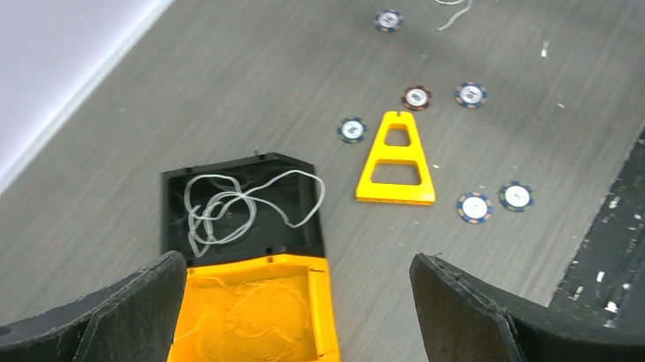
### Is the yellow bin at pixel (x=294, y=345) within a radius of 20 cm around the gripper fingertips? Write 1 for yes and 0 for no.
0

